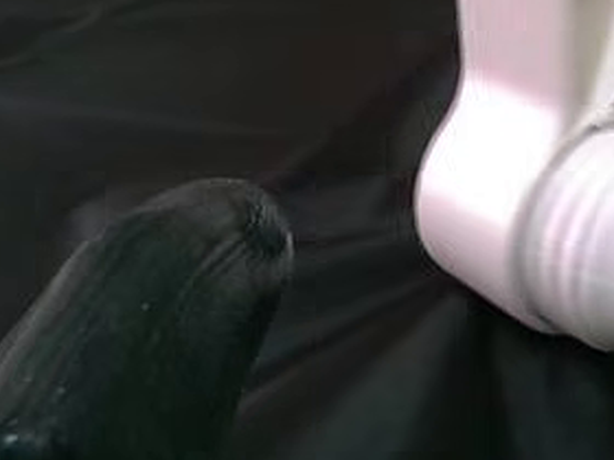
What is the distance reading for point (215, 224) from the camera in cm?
8.9

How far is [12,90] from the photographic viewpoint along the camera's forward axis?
0.380 m

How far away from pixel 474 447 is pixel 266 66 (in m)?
0.219

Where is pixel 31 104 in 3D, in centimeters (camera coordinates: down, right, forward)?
(-5.0, -10.6, 36.5)

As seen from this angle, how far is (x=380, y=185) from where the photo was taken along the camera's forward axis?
0.875 ft

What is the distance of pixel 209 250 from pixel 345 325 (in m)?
0.131

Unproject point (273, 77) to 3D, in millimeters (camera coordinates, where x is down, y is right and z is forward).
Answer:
(-60, -13, 351)

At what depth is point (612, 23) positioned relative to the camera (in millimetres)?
191

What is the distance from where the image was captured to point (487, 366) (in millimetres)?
195

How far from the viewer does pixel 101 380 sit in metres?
0.069

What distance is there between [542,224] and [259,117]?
15.6cm

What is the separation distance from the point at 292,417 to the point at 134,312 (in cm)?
12.1

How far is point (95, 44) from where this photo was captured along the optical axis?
0.415 meters

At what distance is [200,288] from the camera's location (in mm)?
82

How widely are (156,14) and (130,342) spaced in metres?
0.395

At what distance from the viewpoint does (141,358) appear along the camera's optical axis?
0.072 m

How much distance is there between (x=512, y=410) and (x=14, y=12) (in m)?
0.389

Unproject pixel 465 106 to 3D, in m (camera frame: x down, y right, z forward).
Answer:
(-0.030, 0.038, 0.209)
